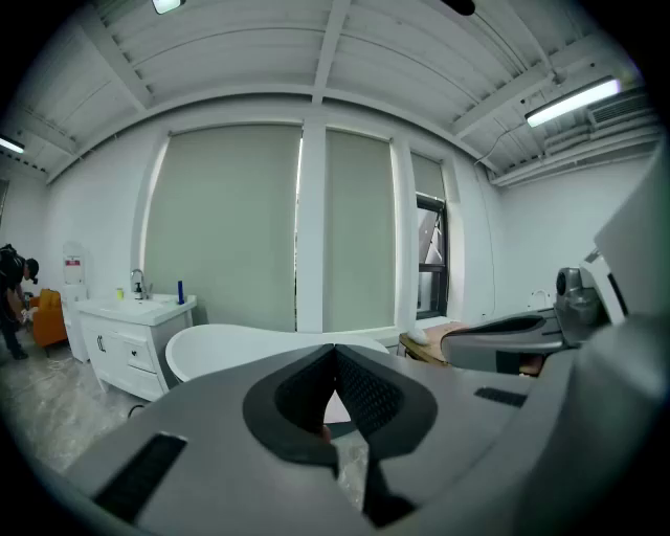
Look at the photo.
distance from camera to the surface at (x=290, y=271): 1.337 m
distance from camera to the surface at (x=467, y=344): 0.102 m
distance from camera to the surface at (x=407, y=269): 1.415 m
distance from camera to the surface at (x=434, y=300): 1.915 m
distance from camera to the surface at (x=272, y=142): 1.274 m
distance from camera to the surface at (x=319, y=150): 1.240 m
